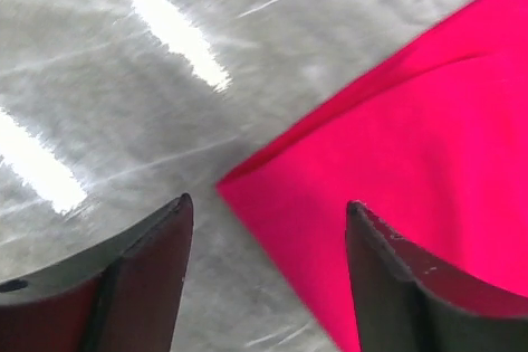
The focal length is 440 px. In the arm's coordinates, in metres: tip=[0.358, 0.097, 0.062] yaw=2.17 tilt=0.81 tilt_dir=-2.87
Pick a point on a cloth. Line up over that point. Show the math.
Cloth: at (491, 140)
Going straight down, the gripper lands at: (238, 182)
Gap right in the picture ≈ 0.134 m
Gap up in the picture ≈ 0.017 m
Picture right, in the arm's axes = (cos(yaw), sin(yaw)) = (cos(2.17), sin(2.17)) = (-0.564, 0.826)
Picture up, in the arm's axes = (-sin(yaw), cos(yaw)) = (-0.826, -0.564)
Move = gap right · picture right + gap up · picture up = 0.134 · (-0.564, 0.826) + 0.017 · (-0.826, -0.564) = (-0.090, 0.101) m
Target = tip + move = (0.358, 0.097) + (-0.090, 0.101) = (0.268, 0.198) m
Distance to move = √((-0.090)² + 0.101²) = 0.135 m
Lined up before the move (within 0.02 m)? 0.135 ≥ 0.02, so no
